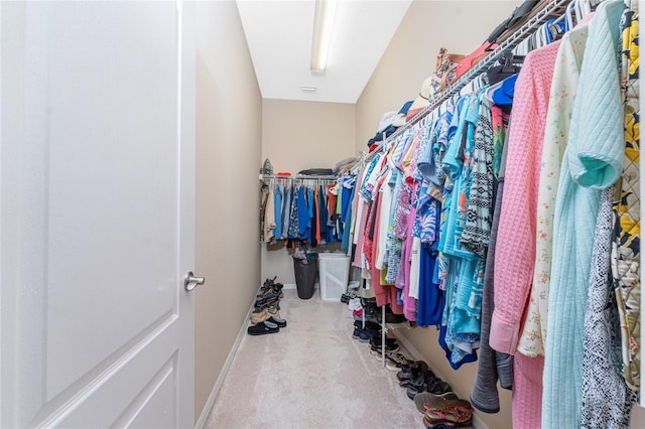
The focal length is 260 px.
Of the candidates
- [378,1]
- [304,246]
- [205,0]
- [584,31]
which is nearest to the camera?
[584,31]

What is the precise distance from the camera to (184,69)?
0.84 m

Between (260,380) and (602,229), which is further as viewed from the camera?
(260,380)

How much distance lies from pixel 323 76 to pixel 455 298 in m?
3.17

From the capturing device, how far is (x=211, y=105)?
1470mm

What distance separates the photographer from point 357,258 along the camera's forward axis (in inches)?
74.2

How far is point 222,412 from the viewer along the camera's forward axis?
1.46 metres

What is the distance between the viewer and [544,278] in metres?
0.57

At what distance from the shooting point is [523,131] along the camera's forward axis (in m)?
0.64

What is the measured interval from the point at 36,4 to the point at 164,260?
55cm

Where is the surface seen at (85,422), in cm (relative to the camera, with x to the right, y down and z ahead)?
(-41, 36, 45)

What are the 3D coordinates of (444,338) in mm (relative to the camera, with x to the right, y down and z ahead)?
(422, 429, 909)

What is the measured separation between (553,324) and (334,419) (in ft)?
4.35

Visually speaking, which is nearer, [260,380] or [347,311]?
[260,380]

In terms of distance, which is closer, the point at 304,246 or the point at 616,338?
the point at 616,338

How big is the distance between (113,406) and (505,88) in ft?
4.10

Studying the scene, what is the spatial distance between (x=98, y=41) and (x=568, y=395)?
1.09 metres

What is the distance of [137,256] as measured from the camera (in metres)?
0.60

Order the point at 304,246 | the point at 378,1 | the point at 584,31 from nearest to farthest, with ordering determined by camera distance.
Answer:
the point at 584,31
the point at 378,1
the point at 304,246

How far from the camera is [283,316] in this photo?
9.41 feet

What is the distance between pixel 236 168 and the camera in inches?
84.1

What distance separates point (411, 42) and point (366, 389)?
104 inches

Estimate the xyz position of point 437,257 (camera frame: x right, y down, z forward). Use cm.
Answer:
(45, 17, 102)
